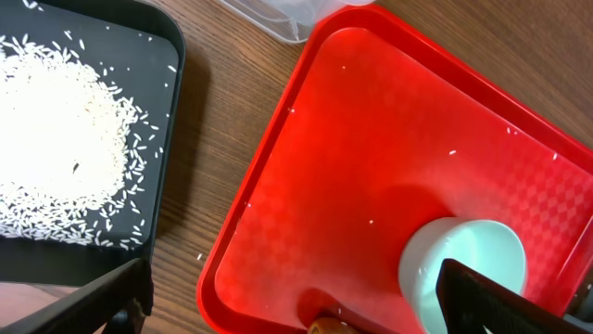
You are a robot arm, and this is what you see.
[request] How far is the red tray at (400,147) in front of your fingers, counting only the direction they point? Roughly is fine.
[reply] 184 millimeters
[request] Distance from the jaw tips to the black tray at (48,263) along the approach axis? Roughly is fine.
[reply] 87 millimeters
[request] Estimate the left/right move needed to align the gripper with the black tray at (48,263). Roughly is fine.
[reply] left by 174 millimeters
[request] left or right of the jaws: the red tray at (400,147)
[reply] right
